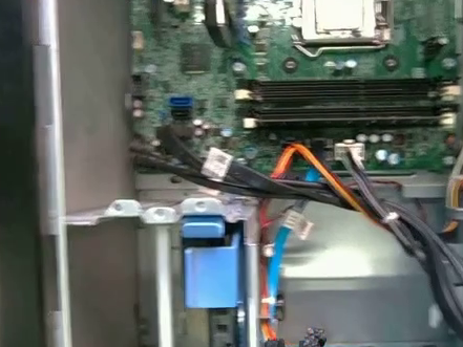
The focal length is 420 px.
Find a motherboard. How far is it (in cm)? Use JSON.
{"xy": [273, 43], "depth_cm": 31.1}
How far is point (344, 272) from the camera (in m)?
0.336
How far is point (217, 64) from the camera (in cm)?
31.2
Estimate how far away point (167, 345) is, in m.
0.184
